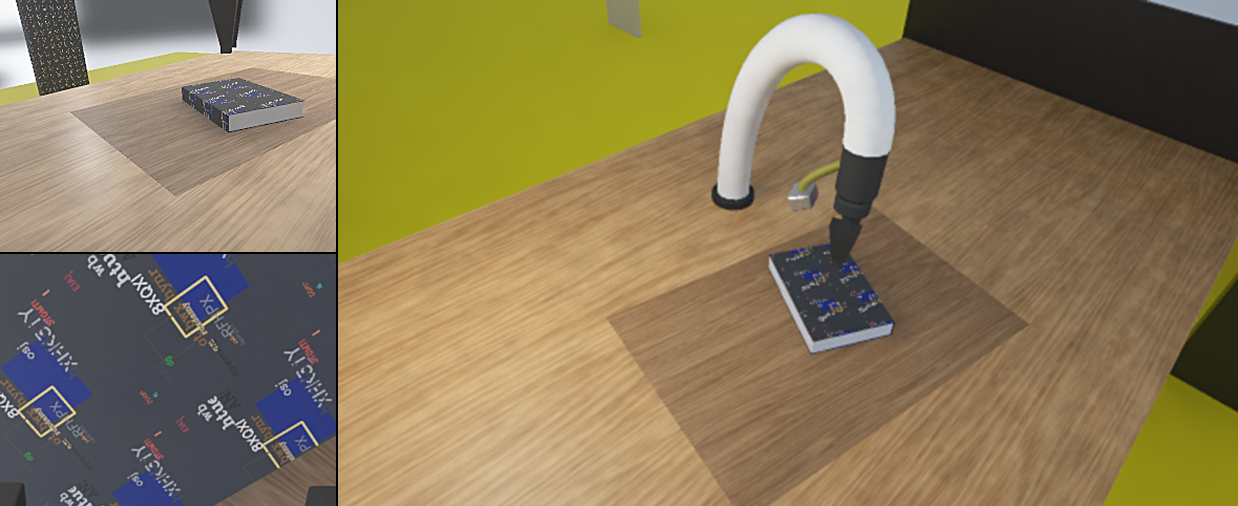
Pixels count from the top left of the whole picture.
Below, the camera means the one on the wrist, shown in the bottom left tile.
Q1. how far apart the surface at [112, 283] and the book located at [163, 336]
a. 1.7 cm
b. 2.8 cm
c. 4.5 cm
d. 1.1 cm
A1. b. 2.8 cm

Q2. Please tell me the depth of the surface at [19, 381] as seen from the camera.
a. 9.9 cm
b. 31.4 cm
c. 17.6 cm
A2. c. 17.6 cm

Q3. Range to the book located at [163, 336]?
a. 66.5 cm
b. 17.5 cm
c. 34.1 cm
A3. b. 17.5 cm

